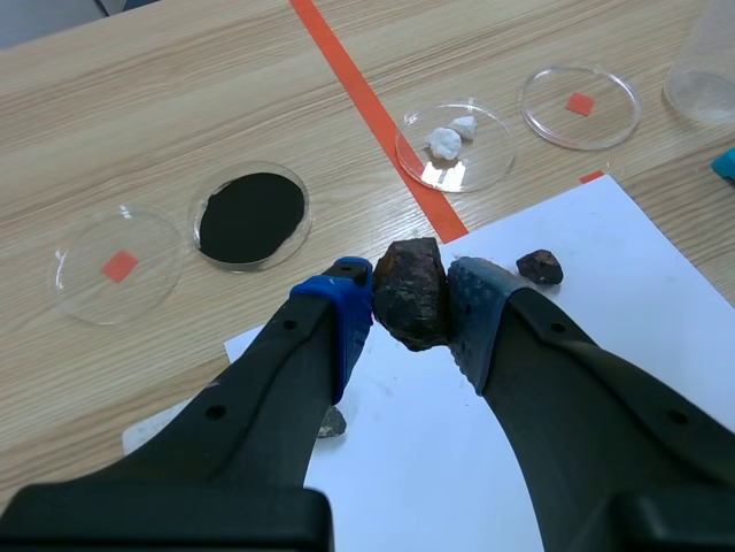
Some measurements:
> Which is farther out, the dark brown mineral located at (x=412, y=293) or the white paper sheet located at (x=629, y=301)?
the white paper sheet
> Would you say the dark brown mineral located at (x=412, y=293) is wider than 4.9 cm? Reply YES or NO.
NO
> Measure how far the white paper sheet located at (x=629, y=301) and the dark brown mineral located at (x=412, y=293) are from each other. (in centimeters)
~21.8 cm
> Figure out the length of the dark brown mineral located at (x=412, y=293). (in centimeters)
~3.4 cm
